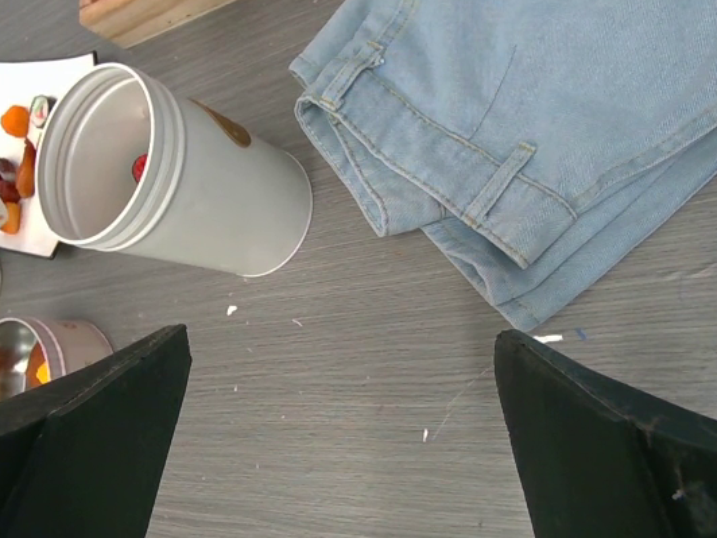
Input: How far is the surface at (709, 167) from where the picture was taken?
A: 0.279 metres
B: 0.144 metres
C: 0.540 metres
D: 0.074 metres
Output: A
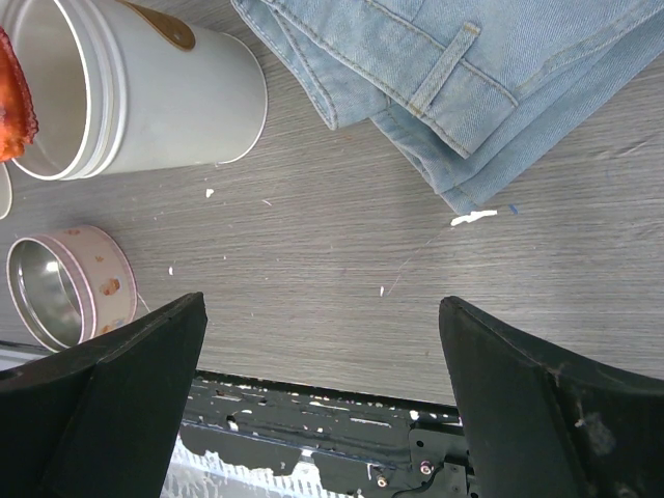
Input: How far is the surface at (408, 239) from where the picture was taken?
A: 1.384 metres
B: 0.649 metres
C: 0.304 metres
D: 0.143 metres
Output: C
